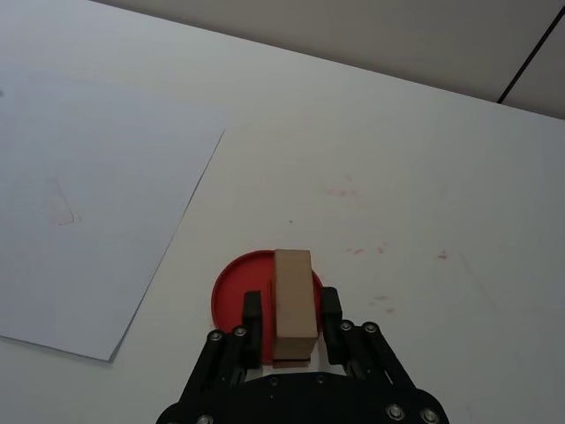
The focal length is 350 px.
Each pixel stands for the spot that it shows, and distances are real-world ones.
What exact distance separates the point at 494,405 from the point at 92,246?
241mm

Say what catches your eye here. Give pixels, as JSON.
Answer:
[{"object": "stamp", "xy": [291, 305]}]

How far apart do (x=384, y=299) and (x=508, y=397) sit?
0.261 ft

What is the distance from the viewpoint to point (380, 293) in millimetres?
212

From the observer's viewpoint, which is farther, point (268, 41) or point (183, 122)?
point (268, 41)

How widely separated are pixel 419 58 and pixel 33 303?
38.2 cm

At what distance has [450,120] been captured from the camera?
336 mm

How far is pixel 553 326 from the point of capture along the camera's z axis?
0.21m

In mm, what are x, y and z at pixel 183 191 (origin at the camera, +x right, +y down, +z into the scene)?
(-68, -15, 242)

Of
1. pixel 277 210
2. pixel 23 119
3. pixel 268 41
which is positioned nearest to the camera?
pixel 277 210

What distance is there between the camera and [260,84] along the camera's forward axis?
334mm

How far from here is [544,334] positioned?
0.21 meters

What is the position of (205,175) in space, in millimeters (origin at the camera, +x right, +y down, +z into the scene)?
(-55, -27, 254)

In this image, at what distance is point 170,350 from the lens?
0.583 ft

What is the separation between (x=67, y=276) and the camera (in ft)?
0.64

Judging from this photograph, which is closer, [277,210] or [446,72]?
[277,210]

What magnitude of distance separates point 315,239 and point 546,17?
0.28 m

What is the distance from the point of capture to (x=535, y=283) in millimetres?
231
